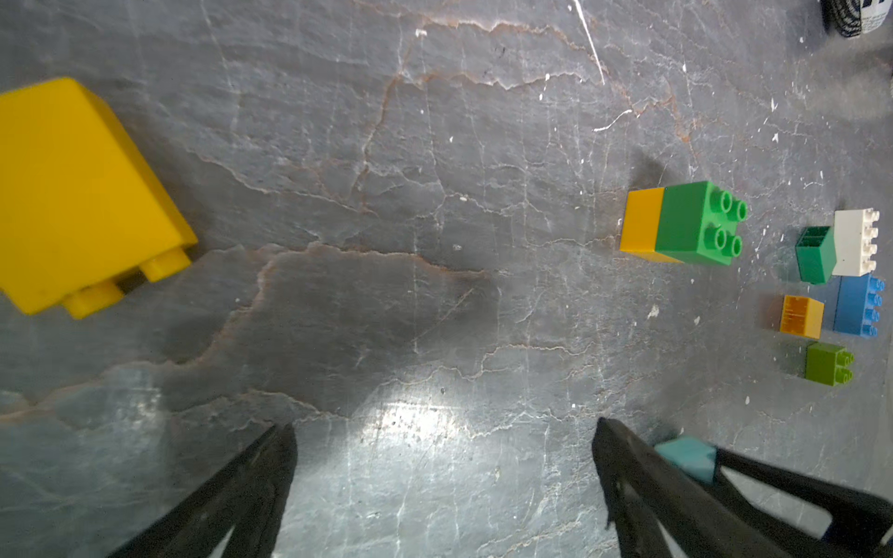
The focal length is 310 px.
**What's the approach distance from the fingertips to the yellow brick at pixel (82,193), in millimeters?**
Roughly 6 mm ahead of the tips.

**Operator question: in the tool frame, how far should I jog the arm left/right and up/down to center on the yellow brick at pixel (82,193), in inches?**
Shift 3 in to the left and 3 in up.

